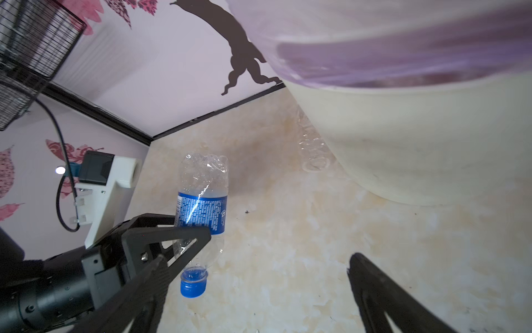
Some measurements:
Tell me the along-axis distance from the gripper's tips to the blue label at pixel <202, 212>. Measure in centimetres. 10.0 centimetres
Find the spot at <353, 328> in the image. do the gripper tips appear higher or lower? Higher
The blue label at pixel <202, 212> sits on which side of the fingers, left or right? Left
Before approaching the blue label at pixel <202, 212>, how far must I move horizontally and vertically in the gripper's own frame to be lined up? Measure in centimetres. 6.0 centimetres left and 5.7 centimetres down
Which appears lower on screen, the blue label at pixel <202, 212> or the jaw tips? The jaw tips
